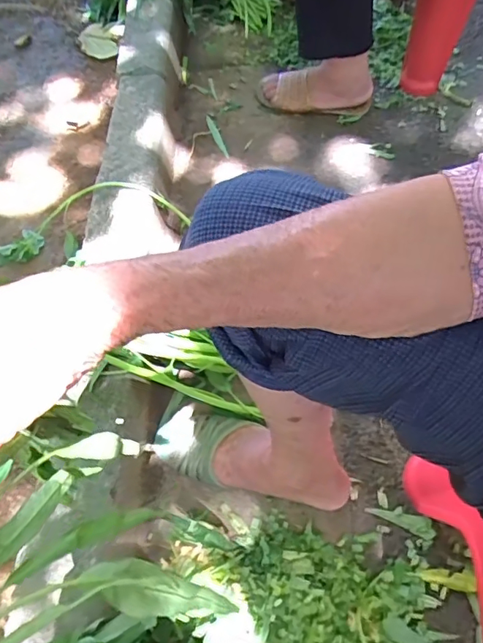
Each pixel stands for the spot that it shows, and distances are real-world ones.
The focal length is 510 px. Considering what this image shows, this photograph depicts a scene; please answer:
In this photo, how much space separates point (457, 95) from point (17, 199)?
2.888 ft

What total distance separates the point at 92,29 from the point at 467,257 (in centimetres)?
114.6

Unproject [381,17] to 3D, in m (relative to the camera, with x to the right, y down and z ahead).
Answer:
(0.319, -0.691, 1.083)

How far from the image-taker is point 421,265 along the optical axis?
234 millimetres

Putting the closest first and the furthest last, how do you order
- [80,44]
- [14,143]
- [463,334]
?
[463,334], [14,143], [80,44]

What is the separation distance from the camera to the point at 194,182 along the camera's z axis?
928 mm

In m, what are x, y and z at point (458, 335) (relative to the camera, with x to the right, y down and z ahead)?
(0.118, 0.007, 0.274)

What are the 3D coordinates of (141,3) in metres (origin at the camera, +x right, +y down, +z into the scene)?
(-0.203, -0.646, 0.975)

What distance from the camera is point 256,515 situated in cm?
66.9

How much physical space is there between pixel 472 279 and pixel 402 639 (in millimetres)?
514

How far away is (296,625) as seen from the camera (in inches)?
22.99

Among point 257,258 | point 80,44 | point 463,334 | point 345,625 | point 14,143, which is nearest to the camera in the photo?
point 257,258

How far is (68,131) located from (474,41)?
2.948 feet

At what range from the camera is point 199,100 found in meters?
1.036

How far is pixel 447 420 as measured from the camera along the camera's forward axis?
298 millimetres

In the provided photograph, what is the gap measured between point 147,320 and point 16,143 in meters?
0.923

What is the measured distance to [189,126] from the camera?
100.1cm

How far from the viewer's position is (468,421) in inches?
11.45

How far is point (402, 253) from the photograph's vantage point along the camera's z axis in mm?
232

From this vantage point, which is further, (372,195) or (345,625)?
(345,625)

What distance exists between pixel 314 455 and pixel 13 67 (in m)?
1.056

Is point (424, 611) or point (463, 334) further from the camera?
point (424, 611)

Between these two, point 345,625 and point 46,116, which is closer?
point 345,625
